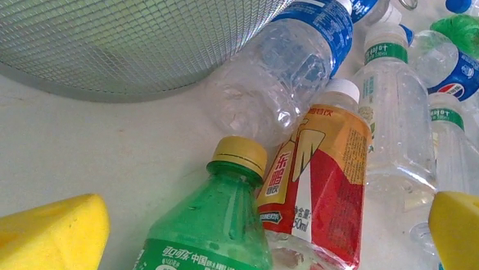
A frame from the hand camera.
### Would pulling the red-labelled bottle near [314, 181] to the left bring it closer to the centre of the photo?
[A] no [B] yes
B

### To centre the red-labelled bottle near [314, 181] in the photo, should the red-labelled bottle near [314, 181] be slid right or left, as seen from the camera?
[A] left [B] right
A

